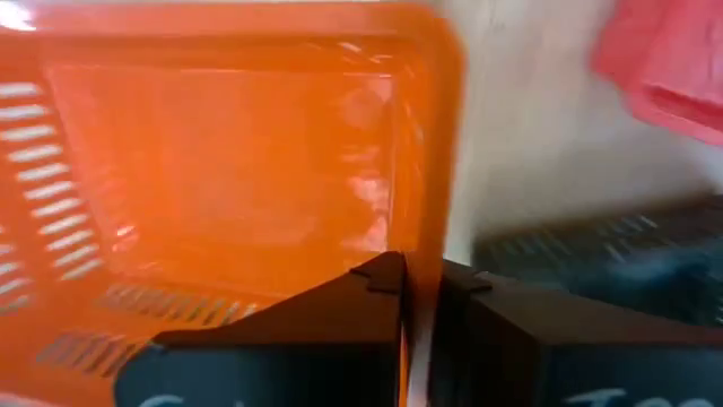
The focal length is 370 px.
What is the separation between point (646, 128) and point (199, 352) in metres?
0.207

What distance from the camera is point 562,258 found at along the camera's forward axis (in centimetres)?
19.7

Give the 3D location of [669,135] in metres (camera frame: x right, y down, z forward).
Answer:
(0.144, -0.034, 0.171)

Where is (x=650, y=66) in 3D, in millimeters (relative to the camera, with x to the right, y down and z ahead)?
(126, -62, 159)

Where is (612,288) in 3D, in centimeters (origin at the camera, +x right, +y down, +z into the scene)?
(13.5, 4.4, 19.6)

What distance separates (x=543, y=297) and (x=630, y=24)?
0.504ft

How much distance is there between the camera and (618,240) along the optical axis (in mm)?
194

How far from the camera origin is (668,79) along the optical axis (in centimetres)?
16.1

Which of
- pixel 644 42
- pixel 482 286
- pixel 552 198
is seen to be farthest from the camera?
pixel 552 198

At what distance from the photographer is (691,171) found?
178mm

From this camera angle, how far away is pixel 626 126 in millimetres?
170

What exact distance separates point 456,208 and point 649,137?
0.095 meters

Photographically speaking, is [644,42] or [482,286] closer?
[482,286]

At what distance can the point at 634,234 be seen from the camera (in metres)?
0.192

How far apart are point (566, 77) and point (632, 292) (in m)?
0.123

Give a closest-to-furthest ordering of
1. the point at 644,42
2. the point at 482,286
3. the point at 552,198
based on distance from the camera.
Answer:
the point at 482,286
the point at 644,42
the point at 552,198

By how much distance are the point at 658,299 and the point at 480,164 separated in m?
0.126

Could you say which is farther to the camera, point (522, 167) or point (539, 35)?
point (522, 167)

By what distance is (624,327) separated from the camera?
0.046 meters

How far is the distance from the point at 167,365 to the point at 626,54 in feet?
0.651

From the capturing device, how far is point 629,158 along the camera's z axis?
0.177m

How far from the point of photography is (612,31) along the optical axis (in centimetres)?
15.3

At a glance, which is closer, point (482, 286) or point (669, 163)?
point (482, 286)
